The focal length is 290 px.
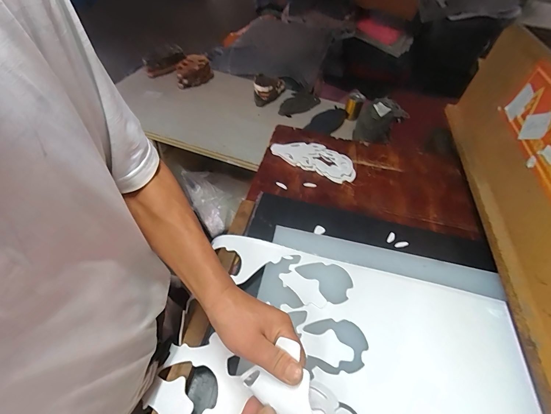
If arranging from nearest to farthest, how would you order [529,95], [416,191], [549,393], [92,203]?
[92,203]
[549,393]
[529,95]
[416,191]

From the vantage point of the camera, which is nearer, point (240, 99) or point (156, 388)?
point (156, 388)

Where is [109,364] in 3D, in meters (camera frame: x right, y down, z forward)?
(-0.167, 0.158, 0.293)

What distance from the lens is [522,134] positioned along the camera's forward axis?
24.17 inches

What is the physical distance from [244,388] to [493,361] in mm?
419

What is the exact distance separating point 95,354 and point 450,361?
52.7 centimetres

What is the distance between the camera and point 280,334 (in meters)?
0.32

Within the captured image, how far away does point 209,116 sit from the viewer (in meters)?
1.24

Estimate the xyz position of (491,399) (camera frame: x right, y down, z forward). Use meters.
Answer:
(0.346, 0.306, 0.465)

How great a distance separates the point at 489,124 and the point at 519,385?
1.948 feet

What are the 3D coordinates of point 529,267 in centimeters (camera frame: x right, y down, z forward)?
(45.7, 11.0, 52.5)

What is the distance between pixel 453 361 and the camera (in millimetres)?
491

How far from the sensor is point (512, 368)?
482 mm

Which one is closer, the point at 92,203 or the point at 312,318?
the point at 92,203

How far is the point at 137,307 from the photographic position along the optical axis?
0.35 metres

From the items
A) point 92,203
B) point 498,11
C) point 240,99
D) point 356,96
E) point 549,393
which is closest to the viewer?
point 92,203

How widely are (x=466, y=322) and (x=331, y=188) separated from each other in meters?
0.41

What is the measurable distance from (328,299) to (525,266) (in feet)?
1.21

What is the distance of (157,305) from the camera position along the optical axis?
41.4 centimetres

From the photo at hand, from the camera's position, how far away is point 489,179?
0.68 meters

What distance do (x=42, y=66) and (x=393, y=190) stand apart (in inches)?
29.42

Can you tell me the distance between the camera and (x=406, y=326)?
51.4cm
